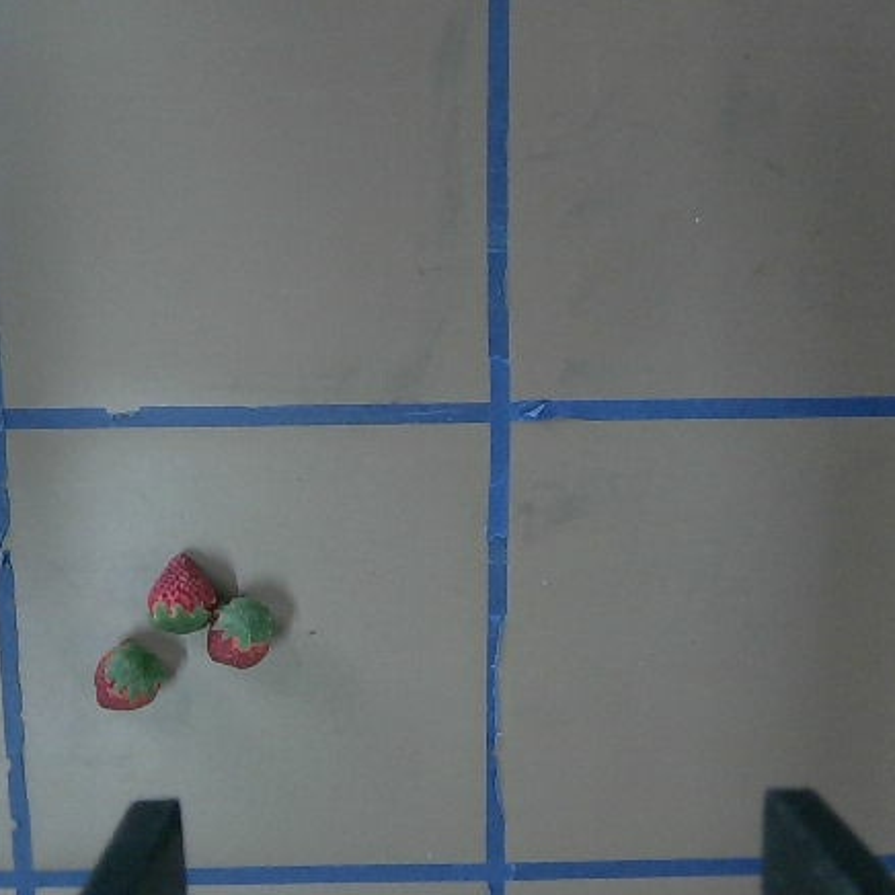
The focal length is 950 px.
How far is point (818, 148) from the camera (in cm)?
44.7
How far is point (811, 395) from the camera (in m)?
0.462
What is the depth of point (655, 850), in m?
0.493
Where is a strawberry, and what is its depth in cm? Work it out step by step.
Position in the image: (183, 598)
Opposite edges: (157, 624), (206, 575)
Size in the image = √((206 - 157)² + (624 - 575)²) = 69 px
Physical size ≈ 3.2 cm
Depth = focal length × physical size / size in the image = 950 × 3.2 / 69 = 44.1 cm
